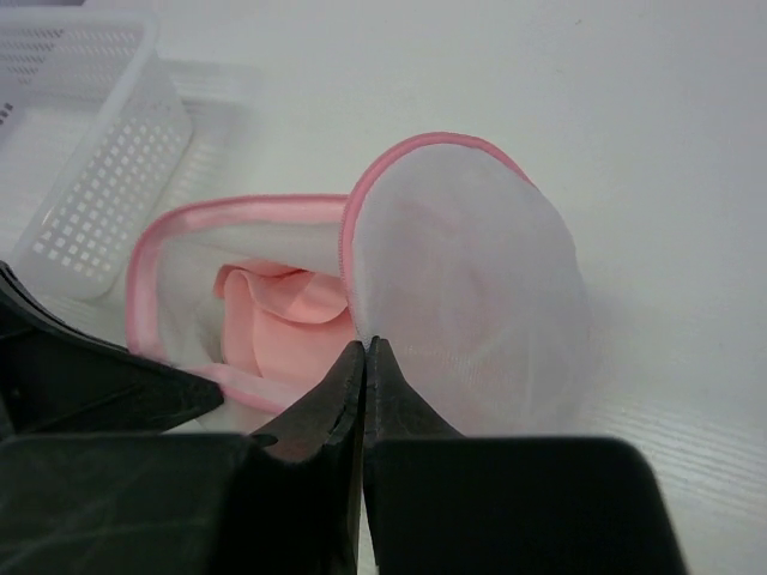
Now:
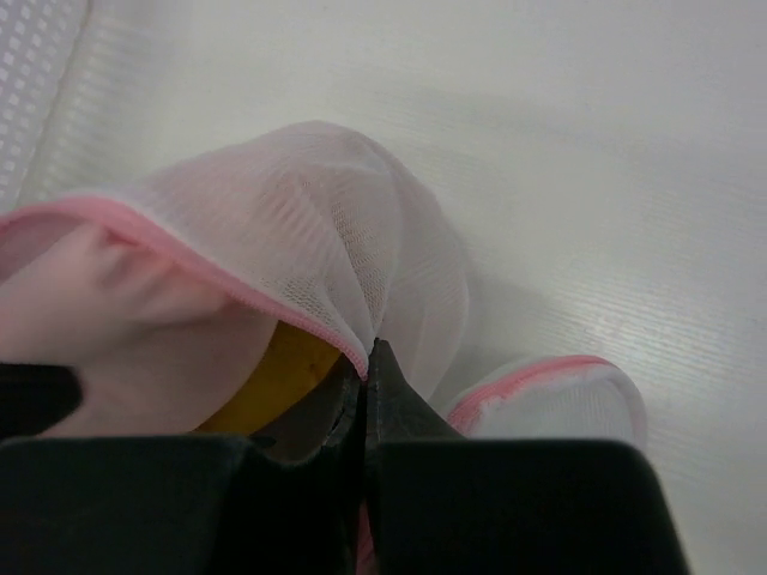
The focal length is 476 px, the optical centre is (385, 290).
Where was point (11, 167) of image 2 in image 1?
[118, 247]
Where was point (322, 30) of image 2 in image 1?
[361, 144]
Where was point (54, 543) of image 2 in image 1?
on the gripper
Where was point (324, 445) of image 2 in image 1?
on the gripper
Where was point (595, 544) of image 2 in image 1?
on the gripper
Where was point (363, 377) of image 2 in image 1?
on the gripper
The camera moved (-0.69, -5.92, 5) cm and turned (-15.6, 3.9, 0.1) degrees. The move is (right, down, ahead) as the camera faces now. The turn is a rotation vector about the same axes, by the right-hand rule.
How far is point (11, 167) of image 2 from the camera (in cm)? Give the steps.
In image 1: (118, 247)
Lens distortion: small
Without the rotation = (118, 247) rotated by (15.6, -3.9, -0.1) degrees = (53, 105)
Shift in y = 105 - 167 = -62 px
Pixels from centre = 105 - 290 = -185 px
Depth = (focal length * move down - pixels from centre * move ahead) / shift = (476 * (-5.92) - (-185) * 5) / (-62) = (-2817.92 - (-925)) / (-62) = -1892.92 / (-62) = 30.5 cm
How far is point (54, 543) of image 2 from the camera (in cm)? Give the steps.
In image 1: it moves with the camera, so can't triangulate
Depth: about 3.0 cm
